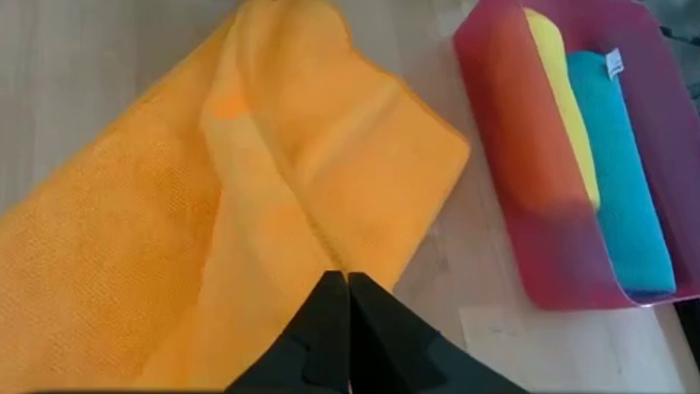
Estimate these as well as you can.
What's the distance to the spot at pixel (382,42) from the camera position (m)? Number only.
0.357
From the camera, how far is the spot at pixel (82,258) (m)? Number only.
0.203
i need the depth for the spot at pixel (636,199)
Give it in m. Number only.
0.362
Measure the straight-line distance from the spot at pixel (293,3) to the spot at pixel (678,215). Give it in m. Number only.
0.367
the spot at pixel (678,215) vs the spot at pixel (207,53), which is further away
spot at pixel (678,215)
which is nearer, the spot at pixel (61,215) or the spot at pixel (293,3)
spot at pixel (61,215)
